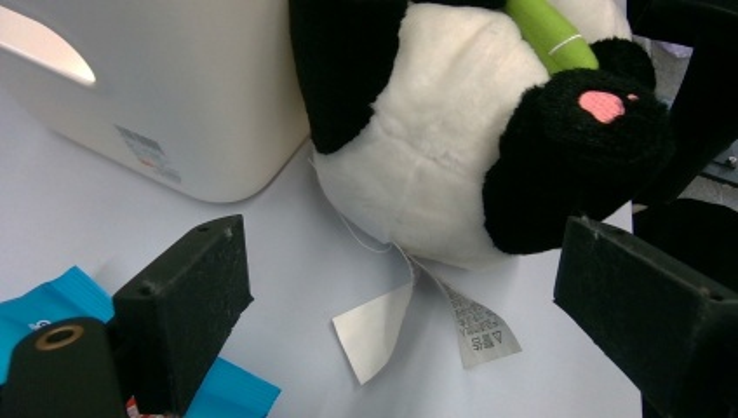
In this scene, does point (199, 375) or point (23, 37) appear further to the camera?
point (23, 37)

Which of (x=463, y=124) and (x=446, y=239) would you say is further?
(x=446, y=239)

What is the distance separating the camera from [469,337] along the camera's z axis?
197mm

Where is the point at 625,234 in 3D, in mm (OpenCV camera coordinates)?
(59, 6, 86)

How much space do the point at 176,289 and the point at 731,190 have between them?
165.1cm

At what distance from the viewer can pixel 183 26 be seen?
0.115m

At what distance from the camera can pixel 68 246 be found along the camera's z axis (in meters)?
0.206

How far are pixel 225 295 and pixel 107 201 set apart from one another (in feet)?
0.605

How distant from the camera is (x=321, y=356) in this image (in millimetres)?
188

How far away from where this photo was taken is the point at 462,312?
7.93 inches

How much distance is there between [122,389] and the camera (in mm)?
62

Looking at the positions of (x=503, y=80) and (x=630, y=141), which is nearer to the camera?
(x=630, y=141)

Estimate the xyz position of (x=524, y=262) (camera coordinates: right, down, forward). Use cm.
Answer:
(9.2, 3.1, 22.4)

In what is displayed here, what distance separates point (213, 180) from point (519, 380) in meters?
0.185

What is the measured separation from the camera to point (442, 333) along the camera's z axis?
0.652 feet

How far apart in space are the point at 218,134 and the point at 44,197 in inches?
5.64

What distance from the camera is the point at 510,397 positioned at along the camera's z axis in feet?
0.609
